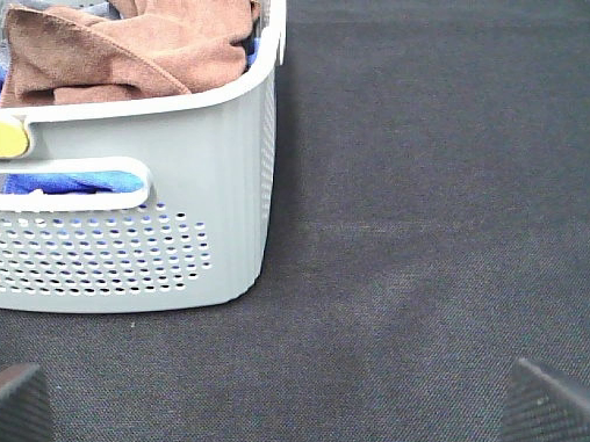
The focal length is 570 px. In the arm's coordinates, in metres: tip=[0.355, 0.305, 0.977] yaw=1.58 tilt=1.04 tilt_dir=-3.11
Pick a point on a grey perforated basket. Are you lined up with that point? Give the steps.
Grey perforated basket: pixel (95, 244)
Spot straight below the gripper: below the picture
Error right in the picture ≈ -0.113 m
Error up in the picture ≈ 0.175 m
Picture right, in the arm's axes = (cos(yaw), sin(yaw)) = (cos(1.58), sin(1.58)) = (-0.009, 1.000)
Picture up, in the arm's axes = (-sin(yaw), cos(yaw)) = (-1.000, -0.009)
Move = error right · picture right + error up · picture up = -0.113 · (-0.009, 1.000) + 0.175 · (-1.000, -0.009) = (-0.174, -0.115) m
Target = tip + move = (0.355, 0.305) + (-0.174, -0.115) = (0.181, 0.190) m
Length of the move = √((-0.174)² + (-0.115)²) = 0.209 m
Lined up (within 0.02 m)? 0.209 ≥ 0.02, so no
